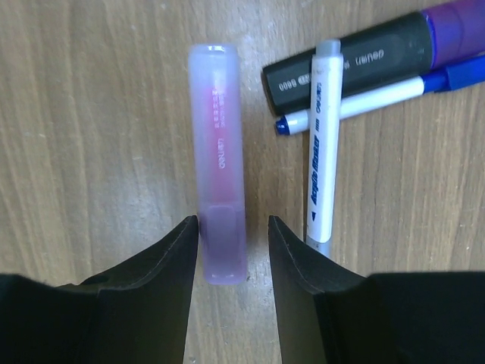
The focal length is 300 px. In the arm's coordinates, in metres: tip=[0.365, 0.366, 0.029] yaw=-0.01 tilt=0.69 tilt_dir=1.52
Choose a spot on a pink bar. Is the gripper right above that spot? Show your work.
Pink bar: at (213, 62)
Spot straight below the gripper: (232, 222)
Offset right in the picture ~ -0.008 m
Offset up in the picture ~ 0.074 m
Picture right, in the arm's axes = (cos(yaw), sin(yaw)) = (cos(-0.01), sin(-0.01)) = (1.000, -0.010)
Picture up, in the arm's axes = (-sin(yaw), cos(yaw)) = (0.010, 1.000)
Move = offset right * picture right + offset up * picture up = -0.008 * (1.000, -0.010) + 0.074 * (0.010, 1.000) = (-0.007, 0.074) m
Goal = tip + move = (0.365, 0.366) + (-0.007, 0.074) = (0.358, 0.440) m
Length of the move = sqrt((-0.007)**2 + 0.074**2) = 0.074 m
Lined up (within 0.02 m)? 0.074 >= 0.02, so no
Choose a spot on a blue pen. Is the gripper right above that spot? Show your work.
Blue pen: at (465, 73)
Spot straight below the gripper: (232, 222)
Offset right in the picture ~ 0.108 m
Offset up in the picture ~ 0.070 m
Picture right, in the arm's axes = (cos(yaw), sin(yaw)) = (cos(-0.01), sin(-0.01)) = (1.000, -0.010)
Picture up, in the arm's axes = (-sin(yaw), cos(yaw)) = (0.010, 1.000)
Move = offset right * picture right + offset up * picture up = 0.108 * (1.000, -0.010) + 0.070 * (0.010, 1.000) = (0.109, 0.069) m
Goal = tip + move = (0.365, 0.366) + (0.109, 0.069) = (0.474, 0.435) m
Length of the move = sqrt(0.109**2 + 0.069**2) = 0.129 m
Lined up (within 0.02 m)? 0.129 >= 0.02, so no
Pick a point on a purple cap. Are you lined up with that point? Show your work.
Purple cap: at (457, 22)
Spot straight below the gripper: (232, 222)
Offset right in the picture ~ 0.099 m
Offset up in the picture ~ 0.091 m
Picture right, in the arm's axes = (cos(yaw), sin(yaw)) = (cos(-0.01), sin(-0.01)) = (1.000, -0.010)
Picture up, in the arm's axes = (-sin(yaw), cos(yaw)) = (0.010, 1.000)
Move = offset right * picture right + offset up * picture up = 0.099 * (1.000, -0.010) + 0.091 * (0.010, 1.000) = (0.100, 0.090) m
Goal = tip + move = (0.365, 0.366) + (0.100, 0.090) = (0.465, 0.456) m
Length of the move = sqrt(0.100**2 + 0.090**2) = 0.135 m
Lined up (within 0.02 m)? 0.135 >= 0.02, so no
